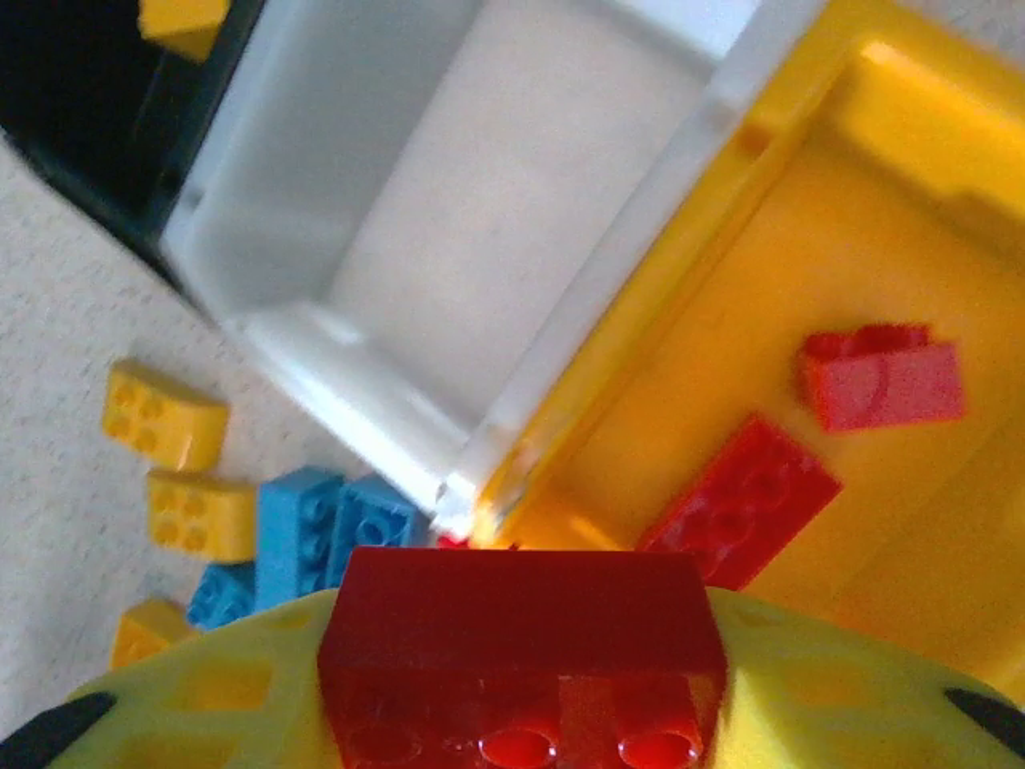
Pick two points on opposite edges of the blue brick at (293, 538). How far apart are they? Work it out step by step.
True size ≈ 2.8 cm
Edge pixels: (259, 538), (329, 540)
Size in the image = √((329 - 259)² + (540 - 538)²) = 70 px
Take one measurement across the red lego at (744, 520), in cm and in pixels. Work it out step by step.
True size ≈ 3.3 cm
Edge pixels: (700, 479), (778, 552)
Size in the image = √((778 - 700)² + (552 - 479)²) = 107 px
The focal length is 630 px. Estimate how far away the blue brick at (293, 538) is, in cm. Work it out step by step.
Distance = focal length · true size / size in the image = 630 · 2.8 / 70 = 25.2 cm
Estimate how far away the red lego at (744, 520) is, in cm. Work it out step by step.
Distance = focal length · true size / size in the image = 630 · 3.3 / 107 = 19.4 cm
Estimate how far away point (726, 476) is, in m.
0.19
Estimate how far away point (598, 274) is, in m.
0.15
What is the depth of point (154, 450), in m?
0.28
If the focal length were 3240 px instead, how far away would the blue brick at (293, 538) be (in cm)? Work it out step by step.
Distance = focal length · true size / size in the image = 3240 · 2.8 / 70 = 129.6 cm
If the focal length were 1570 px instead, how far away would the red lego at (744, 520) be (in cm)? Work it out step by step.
Distance = focal length · true size / size in the image = 1570 · 3.3 / 107 = 48.4 cm
